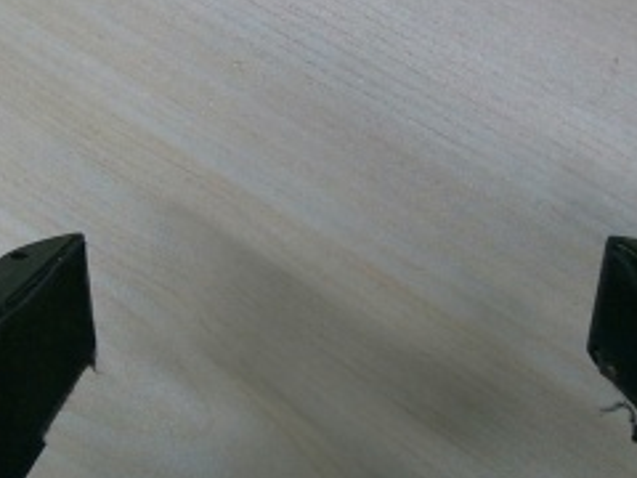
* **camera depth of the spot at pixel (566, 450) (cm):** 11.7
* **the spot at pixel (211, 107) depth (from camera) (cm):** 12.3
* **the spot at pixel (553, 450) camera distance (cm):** 11.7
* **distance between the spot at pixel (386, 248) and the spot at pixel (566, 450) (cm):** 5.3
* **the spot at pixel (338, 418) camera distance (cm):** 11.8
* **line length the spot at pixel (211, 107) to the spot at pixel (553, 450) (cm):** 9.9
